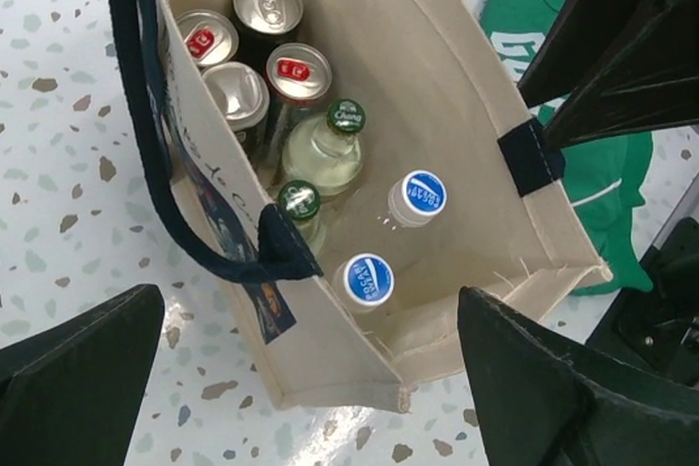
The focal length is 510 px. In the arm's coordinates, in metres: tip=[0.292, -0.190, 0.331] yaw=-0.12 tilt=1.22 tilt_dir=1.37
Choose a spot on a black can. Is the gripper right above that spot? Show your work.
Black can: pixel (268, 9)
Where the gripper would land: (234, 367)
Offset right in the image ≈ -0.003 m
Offset up in the image ≈ 0.253 m
Image right, in the arm's axes = (cos(yaw), sin(yaw)) = (cos(-0.12), sin(-0.12)) = (0.993, -0.120)
Image up, in the arm's axes = (-sin(yaw), cos(yaw)) = (0.120, 0.993)
Move = offset right × image right + offset up × image up = -0.003 × (0.993, -0.120) + 0.253 × (0.120, 0.993) = (0.027, 0.252) m
Goal = tip + move = (0.292, -0.190) + (0.027, 0.252) = (0.319, 0.062) m
Distance to move = √(0.027² + 0.252²) = 0.253 m
Lined up (within 0.02 m)? 0.253 ≥ 0.02, so no
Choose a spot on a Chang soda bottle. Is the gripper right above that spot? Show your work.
Chang soda bottle: pixel (363, 278)
Where the gripper would land: (234, 367)
Offset right in the image ≈ 0.052 m
Offset up in the image ≈ 0.034 m
Image right, in the arm's axes = (cos(yaw), sin(yaw)) = (cos(-0.12), sin(-0.12)) = (0.993, -0.120)
Image up, in the arm's axes = (-sin(yaw), cos(yaw)) = (0.120, 0.993)
Move = offset right × image right + offset up × image up = 0.052 × (0.993, -0.120) + 0.034 × (0.120, 0.993) = (0.056, 0.028) m
Goal = tip + move = (0.292, -0.190) + (0.056, 0.028) = (0.348, -0.162) m
Distance to move = √(0.056² + 0.028²) = 0.063 m
Lined up (within 0.02 m)? 0.063 ≥ 0.02, so no
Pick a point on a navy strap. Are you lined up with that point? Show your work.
Navy strap: pixel (535, 167)
Where the gripper would land: (234, 367)
Offset right in the image ≈ 0.141 m
Offset up in the image ≈ 0.093 m
Image right, in the arm's axes = (cos(yaw), sin(yaw)) = (cos(-0.12), sin(-0.12)) = (0.993, -0.120)
Image up, in the arm's axes = (-sin(yaw), cos(yaw)) = (0.120, 0.993)
Move = offset right × image right + offset up × image up = 0.141 × (0.993, -0.120) + 0.093 × (0.120, 0.993) = (0.151, 0.075) m
Goal = tip + move = (0.292, -0.190) + (0.151, 0.075) = (0.443, -0.115) m
Distance to move = √(0.151² + 0.075²) = 0.169 m
Lined up (within 0.02 m)? 0.169 ≥ 0.02, so no
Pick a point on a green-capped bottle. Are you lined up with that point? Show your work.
Green-capped bottle: pixel (323, 153)
Where the gripper would land: (234, 367)
Offset right in the image ≈ 0.045 m
Offset up in the image ≈ 0.144 m
Image right, in the arm's axes = (cos(yaw), sin(yaw)) = (cos(-0.12), sin(-0.12)) = (0.993, -0.120)
Image up, in the arm's axes = (-sin(yaw), cos(yaw)) = (0.120, 0.993)
Move = offset right × image right + offset up × image up = 0.045 × (0.993, -0.120) + 0.144 × (0.120, 0.993) = (0.062, 0.138) m
Goal = tip + move = (0.292, -0.190) + (0.062, 0.138) = (0.354, -0.052) m
Distance to move = √(0.062² + 0.138²) = 0.151 m
Lined up (within 0.02 m)? 0.151 ≥ 0.02, so no
